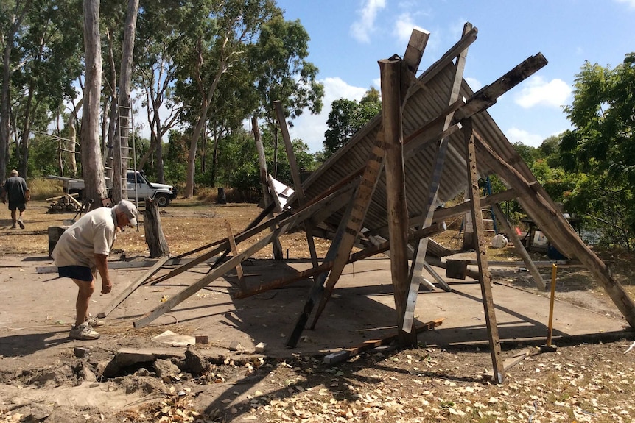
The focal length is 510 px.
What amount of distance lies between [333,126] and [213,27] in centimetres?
1030

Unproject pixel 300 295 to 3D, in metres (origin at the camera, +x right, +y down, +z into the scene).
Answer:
(-0.27, 1.32, 7.96)

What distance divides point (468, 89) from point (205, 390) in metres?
4.63

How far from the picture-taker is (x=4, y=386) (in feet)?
13.8

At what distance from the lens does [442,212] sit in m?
6.40

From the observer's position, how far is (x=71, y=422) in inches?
141

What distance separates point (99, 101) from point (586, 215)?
49.8ft

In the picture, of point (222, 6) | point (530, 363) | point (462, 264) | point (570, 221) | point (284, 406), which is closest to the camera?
point (284, 406)

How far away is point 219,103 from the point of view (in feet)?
121

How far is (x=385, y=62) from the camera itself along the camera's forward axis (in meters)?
4.80

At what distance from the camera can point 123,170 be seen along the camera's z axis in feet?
53.2

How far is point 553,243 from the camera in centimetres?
607

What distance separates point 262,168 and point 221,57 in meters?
25.6

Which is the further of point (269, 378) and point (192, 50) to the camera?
point (192, 50)

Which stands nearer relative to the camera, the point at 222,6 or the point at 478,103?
the point at 478,103

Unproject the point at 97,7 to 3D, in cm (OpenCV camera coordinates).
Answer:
(-734, -681, 1688)

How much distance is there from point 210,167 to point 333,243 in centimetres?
3487

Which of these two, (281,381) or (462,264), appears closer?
(281,381)

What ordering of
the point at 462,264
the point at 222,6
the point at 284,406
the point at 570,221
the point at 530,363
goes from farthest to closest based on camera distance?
the point at 222,6 → the point at 570,221 → the point at 462,264 → the point at 530,363 → the point at 284,406

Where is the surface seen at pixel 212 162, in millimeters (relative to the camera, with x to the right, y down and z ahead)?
(-8716, -4037, 42000)

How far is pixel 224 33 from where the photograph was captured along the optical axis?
108 ft

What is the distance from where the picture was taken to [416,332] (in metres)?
5.55

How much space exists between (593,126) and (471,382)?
9463 mm
